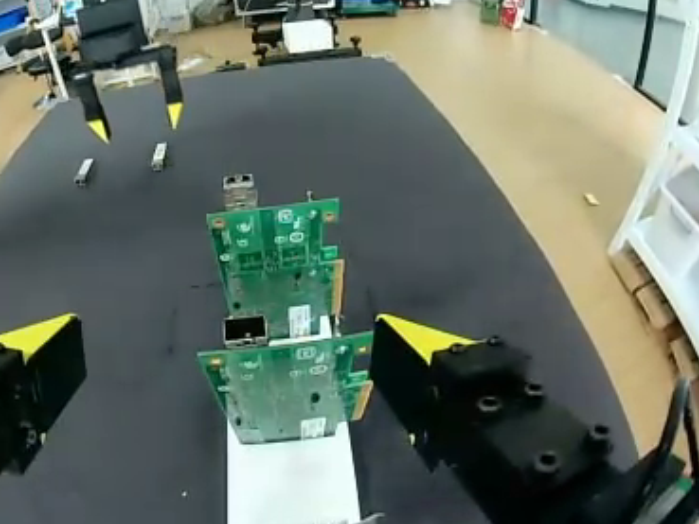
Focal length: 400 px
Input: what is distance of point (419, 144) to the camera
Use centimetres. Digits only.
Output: 49.2
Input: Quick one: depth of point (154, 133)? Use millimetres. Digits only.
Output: 500
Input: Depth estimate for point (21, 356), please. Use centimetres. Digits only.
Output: 5.9
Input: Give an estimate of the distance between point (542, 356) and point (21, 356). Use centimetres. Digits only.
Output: 33.2
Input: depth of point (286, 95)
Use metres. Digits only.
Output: 0.578
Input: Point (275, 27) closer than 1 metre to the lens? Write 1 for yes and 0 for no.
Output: 0
